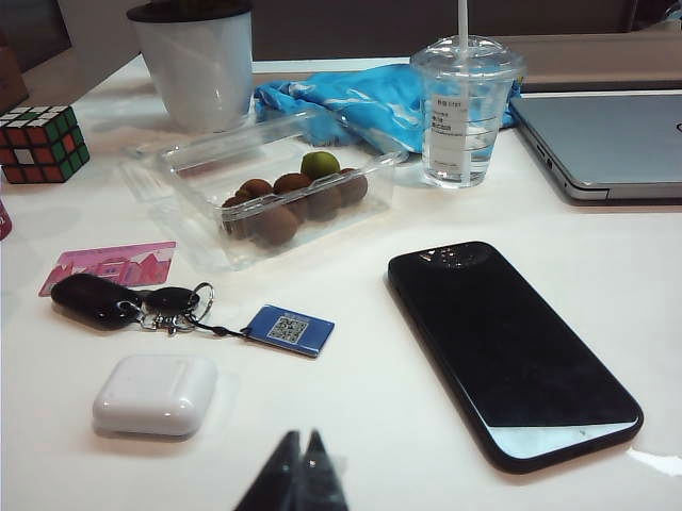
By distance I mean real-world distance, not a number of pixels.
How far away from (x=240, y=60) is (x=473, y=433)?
0.467 m

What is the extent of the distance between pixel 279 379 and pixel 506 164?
333 millimetres

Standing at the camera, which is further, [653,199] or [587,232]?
[653,199]

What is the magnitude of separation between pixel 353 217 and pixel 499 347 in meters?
0.175

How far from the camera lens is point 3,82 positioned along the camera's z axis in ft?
3.357

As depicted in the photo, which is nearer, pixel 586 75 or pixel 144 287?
pixel 144 287

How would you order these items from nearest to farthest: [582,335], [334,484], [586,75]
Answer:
[334,484], [582,335], [586,75]

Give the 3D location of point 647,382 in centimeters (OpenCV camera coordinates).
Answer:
(16.1, 6.8, 26.3)

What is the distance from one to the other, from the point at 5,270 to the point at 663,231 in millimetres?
501

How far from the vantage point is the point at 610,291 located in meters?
0.324

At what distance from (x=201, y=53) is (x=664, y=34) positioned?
64.2cm

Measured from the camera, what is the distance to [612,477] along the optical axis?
0.722ft

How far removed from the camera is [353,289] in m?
0.334

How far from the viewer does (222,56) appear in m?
0.518

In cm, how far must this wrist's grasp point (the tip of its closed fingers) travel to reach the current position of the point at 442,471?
15.2

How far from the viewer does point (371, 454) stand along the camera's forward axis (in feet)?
0.761

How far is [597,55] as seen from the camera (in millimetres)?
708

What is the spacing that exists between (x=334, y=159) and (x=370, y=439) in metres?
0.261

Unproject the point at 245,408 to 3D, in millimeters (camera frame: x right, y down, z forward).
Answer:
(-55, 80, 255)

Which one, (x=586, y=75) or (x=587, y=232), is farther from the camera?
(x=586, y=75)

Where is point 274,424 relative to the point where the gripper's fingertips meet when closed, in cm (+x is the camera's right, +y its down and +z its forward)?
(-2.9, 4.7, 15.2)

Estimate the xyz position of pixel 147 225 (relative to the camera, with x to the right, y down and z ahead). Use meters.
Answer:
(-0.170, -0.027, 0.409)

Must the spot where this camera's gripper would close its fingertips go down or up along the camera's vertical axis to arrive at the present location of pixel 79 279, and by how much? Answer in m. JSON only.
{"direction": "up", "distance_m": 0.023}

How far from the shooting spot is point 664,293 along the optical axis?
0.320 m

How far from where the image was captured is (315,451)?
234 millimetres

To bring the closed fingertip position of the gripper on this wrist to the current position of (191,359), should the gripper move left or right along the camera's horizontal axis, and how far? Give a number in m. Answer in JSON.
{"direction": "left", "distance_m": 0.075}

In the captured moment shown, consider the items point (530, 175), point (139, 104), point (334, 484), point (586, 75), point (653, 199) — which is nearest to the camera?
point (334, 484)
